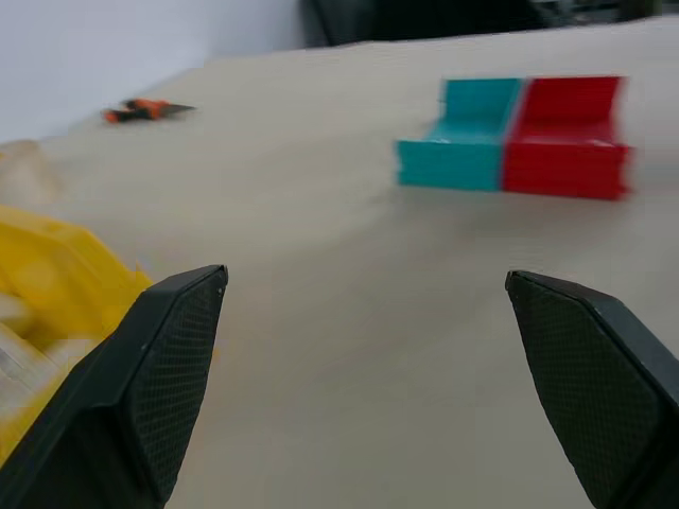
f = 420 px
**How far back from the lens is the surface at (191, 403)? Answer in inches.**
From where the picture was taken, the surface at (191, 403) is about 3.0 inches away.

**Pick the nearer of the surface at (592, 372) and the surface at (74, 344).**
Comparing the surface at (592, 372) and the surface at (74, 344), the smaller distance from the camera belongs to the surface at (592, 372).

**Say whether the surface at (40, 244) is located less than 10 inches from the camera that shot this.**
Yep

